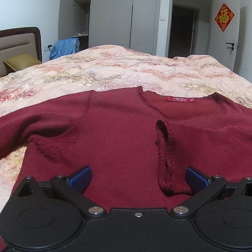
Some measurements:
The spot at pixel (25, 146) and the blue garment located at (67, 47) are 100 inches apart.
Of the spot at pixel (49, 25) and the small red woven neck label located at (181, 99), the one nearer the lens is the small red woven neck label located at (181, 99).
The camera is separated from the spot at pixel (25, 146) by 6 inches.
